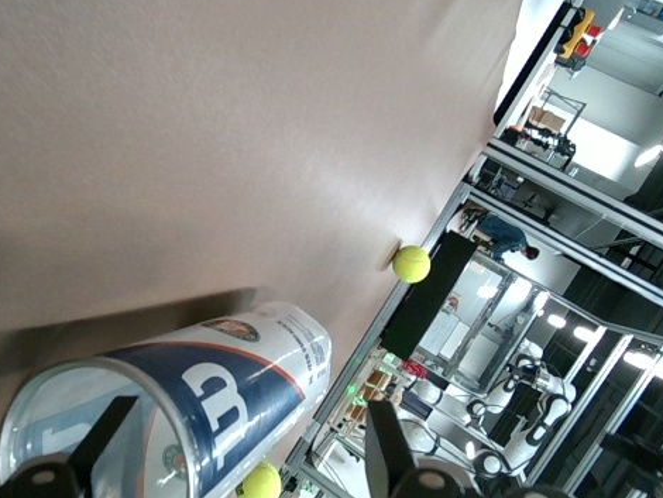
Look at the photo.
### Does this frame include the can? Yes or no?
yes

